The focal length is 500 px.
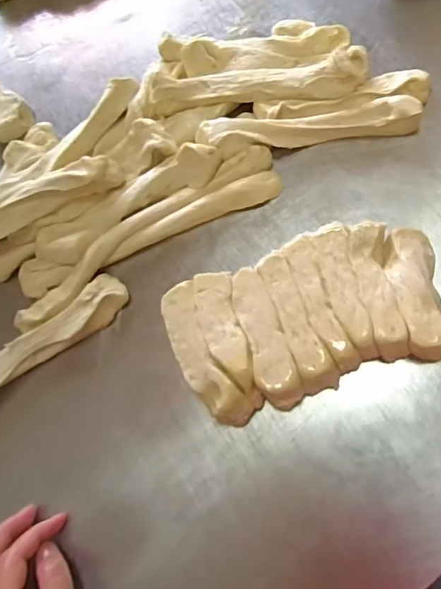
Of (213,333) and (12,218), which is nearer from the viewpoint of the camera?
(213,333)

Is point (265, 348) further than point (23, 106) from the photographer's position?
No

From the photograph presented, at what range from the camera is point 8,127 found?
525 mm

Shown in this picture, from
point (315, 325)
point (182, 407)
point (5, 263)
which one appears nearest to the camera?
point (315, 325)

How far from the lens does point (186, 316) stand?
42.1 cm

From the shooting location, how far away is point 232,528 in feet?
1.378

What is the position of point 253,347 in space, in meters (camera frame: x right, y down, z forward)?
(0.028, 0.039, 0.397)

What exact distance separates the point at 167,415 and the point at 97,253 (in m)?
0.156

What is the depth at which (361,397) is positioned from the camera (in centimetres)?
41.4

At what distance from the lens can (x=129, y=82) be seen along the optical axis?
19.31 inches

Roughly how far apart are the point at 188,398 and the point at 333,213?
0.207 meters

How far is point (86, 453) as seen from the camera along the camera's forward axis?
0.466 m

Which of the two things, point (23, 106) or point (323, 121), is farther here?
point (23, 106)

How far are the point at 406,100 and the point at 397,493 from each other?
33.0cm

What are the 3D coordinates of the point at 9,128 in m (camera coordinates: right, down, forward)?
(-0.212, -0.172, 0.524)

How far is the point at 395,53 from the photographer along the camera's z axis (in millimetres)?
468

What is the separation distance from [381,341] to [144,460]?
0.221 meters

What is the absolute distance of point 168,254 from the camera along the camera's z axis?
1.557 ft

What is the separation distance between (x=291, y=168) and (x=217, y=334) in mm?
177

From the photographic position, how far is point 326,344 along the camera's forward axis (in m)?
0.390

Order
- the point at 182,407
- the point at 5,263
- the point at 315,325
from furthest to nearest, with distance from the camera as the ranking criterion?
1. the point at 5,263
2. the point at 182,407
3. the point at 315,325

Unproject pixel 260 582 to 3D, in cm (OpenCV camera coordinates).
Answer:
(3.4, 21.3, 40.6)

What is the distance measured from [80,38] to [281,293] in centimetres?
38.6
